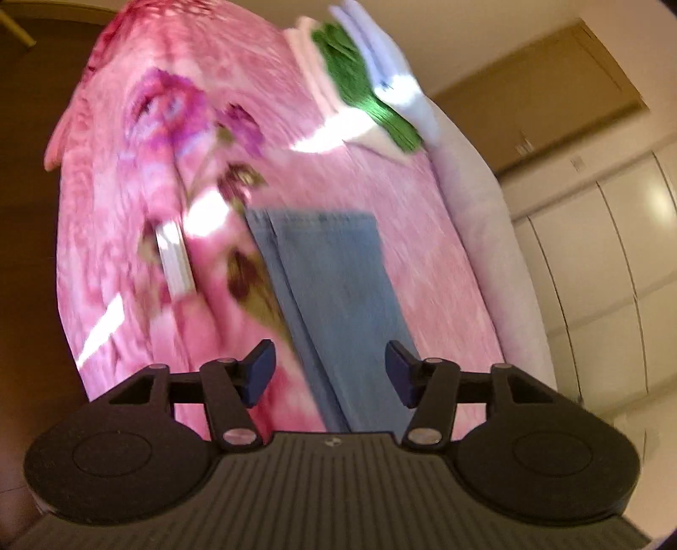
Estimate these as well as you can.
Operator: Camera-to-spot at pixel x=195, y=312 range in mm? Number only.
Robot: 186
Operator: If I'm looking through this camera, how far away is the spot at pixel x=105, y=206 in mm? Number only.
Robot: 247
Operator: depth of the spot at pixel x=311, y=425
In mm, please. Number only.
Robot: 212
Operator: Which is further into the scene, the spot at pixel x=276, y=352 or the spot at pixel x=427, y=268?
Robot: spot at pixel x=427, y=268
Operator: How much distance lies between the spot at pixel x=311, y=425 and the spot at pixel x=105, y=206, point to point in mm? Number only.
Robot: 272
